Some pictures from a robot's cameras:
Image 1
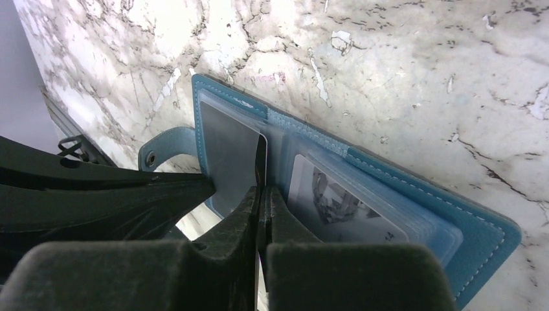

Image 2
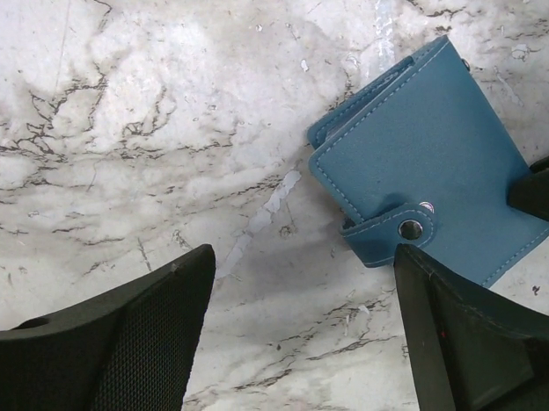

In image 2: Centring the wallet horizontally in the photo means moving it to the left.
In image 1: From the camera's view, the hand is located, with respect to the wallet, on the left.
